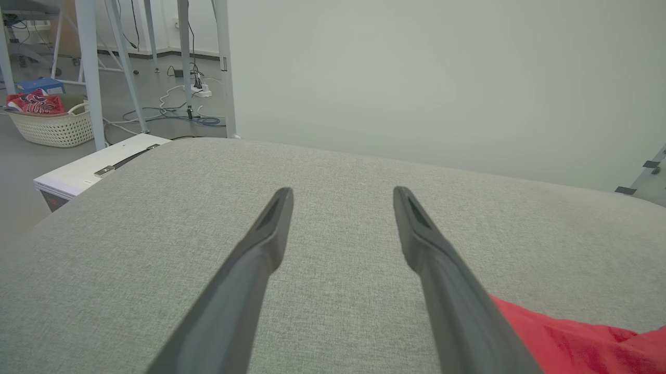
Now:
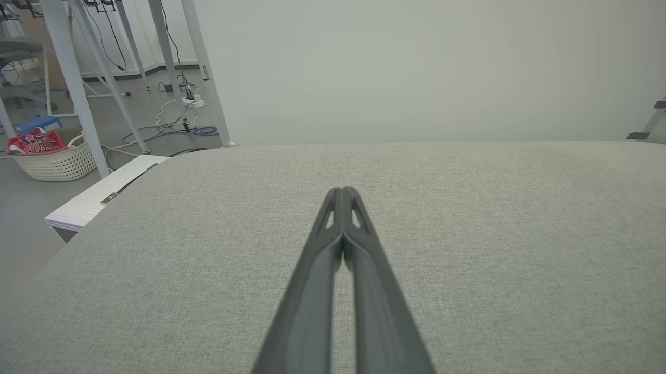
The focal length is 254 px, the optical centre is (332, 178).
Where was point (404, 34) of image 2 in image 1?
[422, 60]
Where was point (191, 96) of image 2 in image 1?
[199, 85]
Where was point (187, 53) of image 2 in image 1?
[204, 44]
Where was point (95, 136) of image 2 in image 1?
[99, 107]
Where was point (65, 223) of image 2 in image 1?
[54, 188]
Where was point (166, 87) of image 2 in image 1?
[176, 72]
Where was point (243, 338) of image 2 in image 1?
hidden
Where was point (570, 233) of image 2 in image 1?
[559, 268]
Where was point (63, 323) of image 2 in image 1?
[53, 284]
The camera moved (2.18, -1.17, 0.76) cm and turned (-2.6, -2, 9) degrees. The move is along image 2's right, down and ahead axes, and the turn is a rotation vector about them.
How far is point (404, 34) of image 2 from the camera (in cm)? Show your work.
In image 1: (422, 60)
Lens distortion: small
Without the rotation = (422, 60) rotated by (2.6, 2, -9) degrees = (413, 30)
Shift in x = 413 − 404 = 9 px, too small to triangulate
Depth by eye ≈ 55.9 cm
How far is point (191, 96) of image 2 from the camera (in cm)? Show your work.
In image 1: (199, 85)
Lens distortion: small
Without the rotation = (199, 85) rotated by (2.6, 2, -9) degrees = (194, 95)
Shift in x = 194 − 191 = 3 px, too small to triangulate
Depth by eye ≈ 186.3 cm
